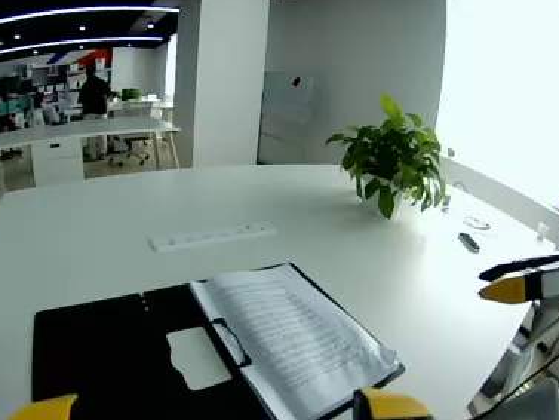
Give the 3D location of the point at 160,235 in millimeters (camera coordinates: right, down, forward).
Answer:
(-266, 54, 666)

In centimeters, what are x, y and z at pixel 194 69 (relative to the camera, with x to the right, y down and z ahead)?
(-72.6, -135.1, 266.3)

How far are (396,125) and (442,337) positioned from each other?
672 mm

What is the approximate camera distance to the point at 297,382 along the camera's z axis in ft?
1.134

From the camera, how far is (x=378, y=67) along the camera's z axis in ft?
8.875

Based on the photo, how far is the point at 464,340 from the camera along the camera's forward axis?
1.576 ft

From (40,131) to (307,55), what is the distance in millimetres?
2956

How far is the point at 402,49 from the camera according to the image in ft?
8.101

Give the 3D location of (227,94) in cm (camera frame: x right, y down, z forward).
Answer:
(-46.2, -114.2, 289.2)

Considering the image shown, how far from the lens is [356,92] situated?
2952mm

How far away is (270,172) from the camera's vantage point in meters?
1.303

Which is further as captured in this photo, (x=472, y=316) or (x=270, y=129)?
(x=270, y=129)

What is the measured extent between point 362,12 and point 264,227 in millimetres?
3038

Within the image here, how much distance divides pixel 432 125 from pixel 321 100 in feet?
4.411

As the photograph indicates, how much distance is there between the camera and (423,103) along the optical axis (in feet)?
7.883

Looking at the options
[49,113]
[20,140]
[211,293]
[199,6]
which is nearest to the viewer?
[211,293]

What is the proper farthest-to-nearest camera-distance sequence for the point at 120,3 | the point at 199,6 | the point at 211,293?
the point at 120,3, the point at 199,6, the point at 211,293

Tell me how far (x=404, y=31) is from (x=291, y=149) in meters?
1.964

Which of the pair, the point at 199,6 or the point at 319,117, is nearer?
the point at 199,6

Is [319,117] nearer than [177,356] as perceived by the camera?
No

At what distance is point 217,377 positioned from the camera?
13.41 inches

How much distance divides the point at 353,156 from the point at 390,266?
429 millimetres

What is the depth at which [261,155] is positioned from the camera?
4.227 m
